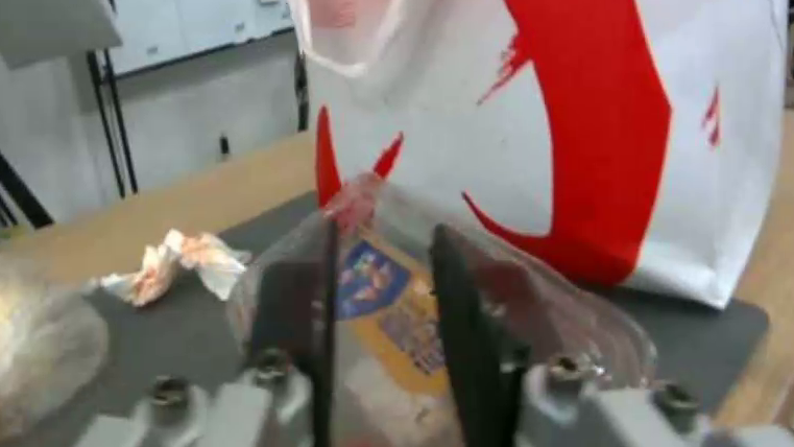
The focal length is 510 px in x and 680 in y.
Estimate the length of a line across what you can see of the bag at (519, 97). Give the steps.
True span ≈ 29.1 cm
Opposite edges: (310, 97), (782, 97)
Span in the image = 782 - 310 = 472 px
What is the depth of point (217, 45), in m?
2.87
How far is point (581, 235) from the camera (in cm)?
27.0
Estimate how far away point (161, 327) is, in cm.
34.4
